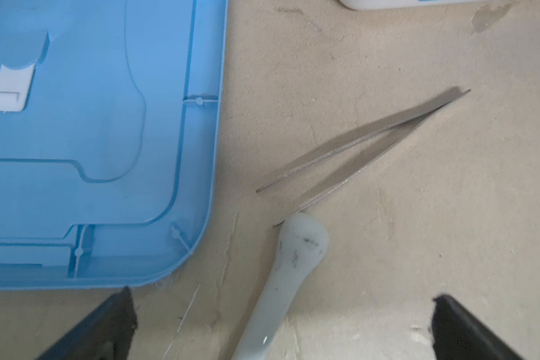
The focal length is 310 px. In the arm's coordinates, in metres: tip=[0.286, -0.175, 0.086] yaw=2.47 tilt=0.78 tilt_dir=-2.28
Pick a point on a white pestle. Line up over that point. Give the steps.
White pestle: pixel (289, 253)
Where the gripper would land: (274, 290)
Offset right in the picture: about 0.007 m
Offset up in the picture: about 0.016 m
Picture right, in the arm's axes = (cos(yaw), sin(yaw)) = (cos(2.47), sin(2.47)) = (-0.783, 0.622)
Picture up, in the arm's axes = (-sin(yaw), cos(yaw)) = (-0.622, -0.783)
Move = offset right * picture right + offset up * picture up = 0.007 * (-0.783, 0.622) + 0.016 * (-0.622, -0.783) = (-0.015, -0.008) m
Goal = tip + move = (0.286, -0.175) + (-0.015, -0.008) = (0.271, -0.183) m
Distance to move = sqrt((-0.015)^2 + (-0.008)^2) = 0.017 m
Lined up to begin with (within 0.02 m)? 0.017 < 0.02, so yes
